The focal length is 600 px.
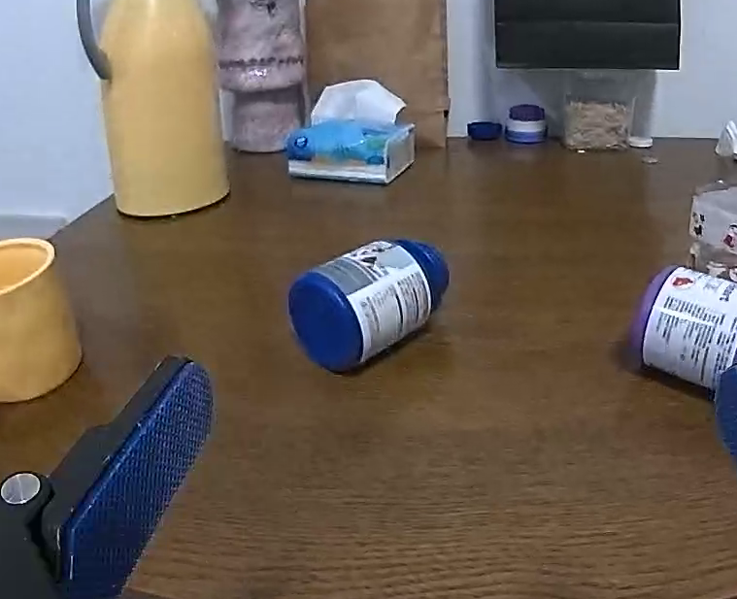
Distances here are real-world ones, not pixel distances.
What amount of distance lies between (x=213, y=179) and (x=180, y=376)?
22.91 inches

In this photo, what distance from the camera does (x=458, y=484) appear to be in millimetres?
280

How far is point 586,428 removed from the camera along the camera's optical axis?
0.989ft

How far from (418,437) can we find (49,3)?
3.440ft

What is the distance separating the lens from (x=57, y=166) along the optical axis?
1.056 m

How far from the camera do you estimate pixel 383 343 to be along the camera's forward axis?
0.351 m

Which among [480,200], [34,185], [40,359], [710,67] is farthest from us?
[34,185]

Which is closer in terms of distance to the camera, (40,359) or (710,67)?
(40,359)

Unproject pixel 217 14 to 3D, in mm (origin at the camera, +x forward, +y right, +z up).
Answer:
(820, -245, 421)

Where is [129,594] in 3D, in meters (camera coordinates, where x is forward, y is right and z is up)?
(0.228, -0.109, -0.134)

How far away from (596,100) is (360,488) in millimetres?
680

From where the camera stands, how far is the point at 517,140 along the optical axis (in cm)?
84.7

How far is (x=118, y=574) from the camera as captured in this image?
8.0 centimetres

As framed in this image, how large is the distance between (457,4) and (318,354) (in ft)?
2.181

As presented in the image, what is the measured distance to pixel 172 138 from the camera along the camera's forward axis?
60.0 cm

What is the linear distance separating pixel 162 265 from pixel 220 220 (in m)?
0.112

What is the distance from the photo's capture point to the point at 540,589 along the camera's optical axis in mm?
218

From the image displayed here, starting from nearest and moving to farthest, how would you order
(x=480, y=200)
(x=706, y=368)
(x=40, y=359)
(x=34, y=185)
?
(x=706, y=368) < (x=40, y=359) < (x=480, y=200) < (x=34, y=185)

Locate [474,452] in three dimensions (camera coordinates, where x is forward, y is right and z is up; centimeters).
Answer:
(29.7, 5.2, -8.0)

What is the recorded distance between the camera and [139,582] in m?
0.232

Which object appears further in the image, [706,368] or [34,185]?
[34,185]

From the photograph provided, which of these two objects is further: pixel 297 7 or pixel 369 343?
pixel 297 7

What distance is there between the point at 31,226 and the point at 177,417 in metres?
1.241
